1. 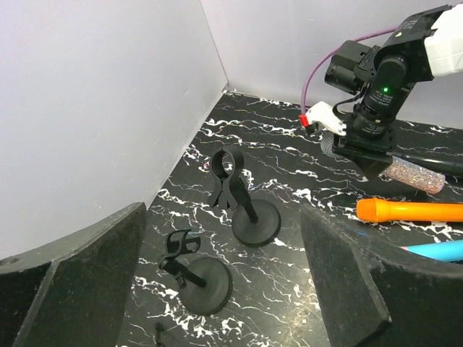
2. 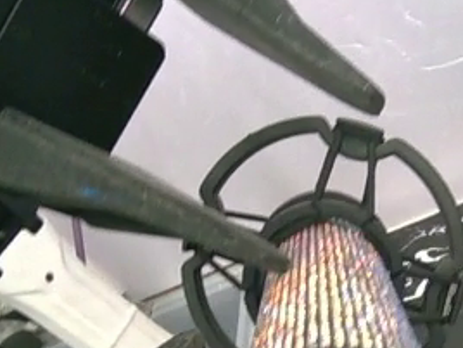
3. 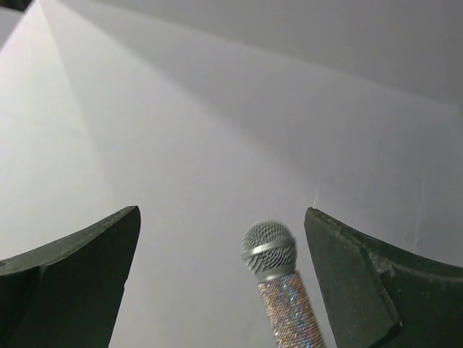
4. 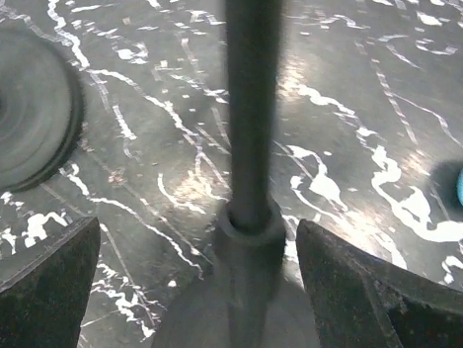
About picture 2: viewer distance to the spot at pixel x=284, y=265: 17 cm.
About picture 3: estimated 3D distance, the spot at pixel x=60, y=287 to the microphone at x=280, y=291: 19 cm.
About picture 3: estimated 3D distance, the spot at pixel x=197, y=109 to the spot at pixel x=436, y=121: 52 cm.
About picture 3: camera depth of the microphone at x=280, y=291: 23 cm.
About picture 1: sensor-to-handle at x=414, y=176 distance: 51 cm.
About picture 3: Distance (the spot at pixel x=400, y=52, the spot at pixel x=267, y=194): 40 cm.
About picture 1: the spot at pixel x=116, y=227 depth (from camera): 11 cm.
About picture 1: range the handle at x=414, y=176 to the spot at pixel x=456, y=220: 11 cm.
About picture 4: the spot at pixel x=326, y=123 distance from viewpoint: 27 cm.
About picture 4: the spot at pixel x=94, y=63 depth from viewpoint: 27 cm.
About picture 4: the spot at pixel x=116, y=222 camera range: 26 cm.
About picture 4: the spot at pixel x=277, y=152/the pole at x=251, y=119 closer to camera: The pole at x=251, y=119.
